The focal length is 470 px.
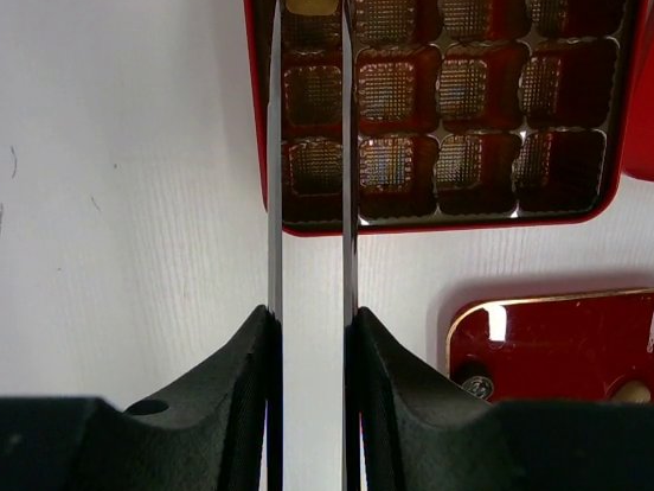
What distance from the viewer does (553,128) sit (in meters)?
0.242

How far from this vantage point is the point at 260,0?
0.213 m

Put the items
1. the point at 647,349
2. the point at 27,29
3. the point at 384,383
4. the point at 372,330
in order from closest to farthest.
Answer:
the point at 384,383 → the point at 372,330 → the point at 27,29 → the point at 647,349

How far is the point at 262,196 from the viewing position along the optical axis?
0.963 feet

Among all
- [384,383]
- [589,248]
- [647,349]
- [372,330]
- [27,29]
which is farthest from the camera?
[647,349]

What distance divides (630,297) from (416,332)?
149 mm

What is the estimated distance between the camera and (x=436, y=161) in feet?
0.806

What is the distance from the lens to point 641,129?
27.9 cm

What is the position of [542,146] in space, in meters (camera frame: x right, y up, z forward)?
(0.112, 0.052, 0.245)

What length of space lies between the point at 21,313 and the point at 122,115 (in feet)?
0.523

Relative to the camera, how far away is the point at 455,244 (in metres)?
0.307

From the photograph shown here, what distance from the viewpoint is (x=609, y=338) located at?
1.073 ft

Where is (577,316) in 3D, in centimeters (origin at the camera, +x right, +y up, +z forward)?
(17.5, -4.9, 32.2)

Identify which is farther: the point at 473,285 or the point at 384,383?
the point at 473,285

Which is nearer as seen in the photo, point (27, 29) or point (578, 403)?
point (578, 403)

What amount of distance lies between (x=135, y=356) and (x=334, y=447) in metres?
0.166

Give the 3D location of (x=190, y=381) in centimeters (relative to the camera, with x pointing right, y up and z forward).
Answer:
(-2.6, -2.6, 8.6)

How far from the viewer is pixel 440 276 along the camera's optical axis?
31.3 centimetres

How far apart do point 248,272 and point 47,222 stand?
13.3 cm

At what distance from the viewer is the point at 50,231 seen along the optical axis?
0.986 ft

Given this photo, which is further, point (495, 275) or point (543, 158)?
point (495, 275)

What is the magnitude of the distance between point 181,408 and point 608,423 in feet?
0.188

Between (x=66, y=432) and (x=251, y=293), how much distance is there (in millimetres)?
286
